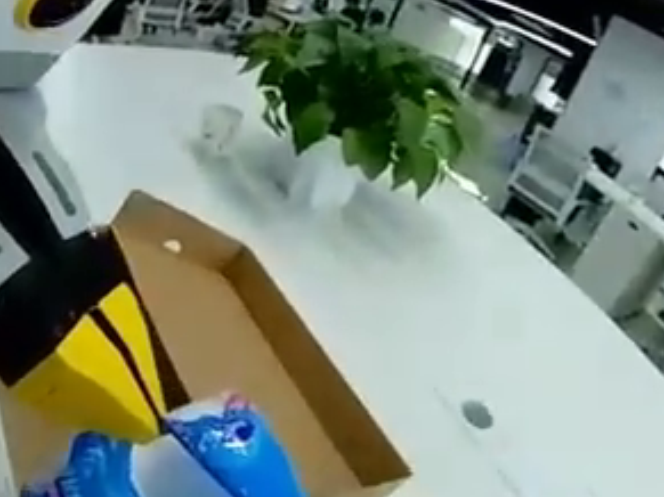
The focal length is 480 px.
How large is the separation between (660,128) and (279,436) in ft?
18.67

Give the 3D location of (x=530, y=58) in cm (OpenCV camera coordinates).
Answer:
(244.9, -250.8, 543.7)

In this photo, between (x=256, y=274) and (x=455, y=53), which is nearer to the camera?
(x=256, y=274)

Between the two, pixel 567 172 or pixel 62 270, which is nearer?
pixel 62 270

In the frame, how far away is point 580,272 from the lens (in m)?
2.93

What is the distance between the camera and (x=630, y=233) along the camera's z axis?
2.67m

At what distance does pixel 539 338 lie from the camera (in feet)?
2.28

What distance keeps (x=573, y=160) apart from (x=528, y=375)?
288.2cm

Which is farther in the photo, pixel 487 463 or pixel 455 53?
pixel 455 53

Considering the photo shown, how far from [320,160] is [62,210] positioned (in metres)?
0.61

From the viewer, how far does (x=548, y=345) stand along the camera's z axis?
68.8 cm

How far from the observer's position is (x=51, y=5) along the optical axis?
9.3 centimetres

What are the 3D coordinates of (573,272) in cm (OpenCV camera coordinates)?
(161.6, 10.3, 296.5)

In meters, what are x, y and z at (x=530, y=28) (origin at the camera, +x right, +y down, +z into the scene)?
(2.471, -2.926, 5.380)

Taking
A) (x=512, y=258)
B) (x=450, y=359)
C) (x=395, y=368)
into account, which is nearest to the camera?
(x=395, y=368)

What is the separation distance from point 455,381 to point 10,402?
0.46m

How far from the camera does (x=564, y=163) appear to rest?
3.03 meters

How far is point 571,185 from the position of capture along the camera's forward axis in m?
3.00

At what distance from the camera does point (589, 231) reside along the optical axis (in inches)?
120.64

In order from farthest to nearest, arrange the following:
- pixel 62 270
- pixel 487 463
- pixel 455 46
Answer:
1. pixel 455 46
2. pixel 487 463
3. pixel 62 270

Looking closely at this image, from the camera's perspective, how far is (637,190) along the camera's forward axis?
4.60m

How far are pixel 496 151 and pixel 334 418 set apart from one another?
469.6 cm

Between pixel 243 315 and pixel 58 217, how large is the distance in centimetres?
33.7
